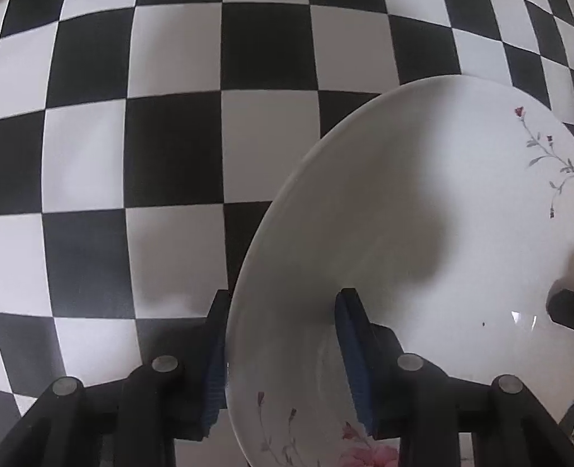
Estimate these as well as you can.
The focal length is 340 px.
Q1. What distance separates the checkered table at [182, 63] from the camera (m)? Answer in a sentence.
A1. In this image, the depth of the checkered table at [182, 63] is roughly 0.122 meters.

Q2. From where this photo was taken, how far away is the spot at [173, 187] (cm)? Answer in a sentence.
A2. The distance between the lens and the spot at [173, 187] is 12.7 centimeters.

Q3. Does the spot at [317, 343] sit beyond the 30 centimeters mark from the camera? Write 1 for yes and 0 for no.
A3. 0

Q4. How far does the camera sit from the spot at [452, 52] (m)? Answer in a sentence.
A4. Relative to the camera, the spot at [452, 52] sits at a depth of 0.144 meters.

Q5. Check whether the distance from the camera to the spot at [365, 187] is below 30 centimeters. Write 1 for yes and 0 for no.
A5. 1

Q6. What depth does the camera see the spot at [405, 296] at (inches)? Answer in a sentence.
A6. The distance from the camera to the spot at [405, 296] is 5.9 inches.

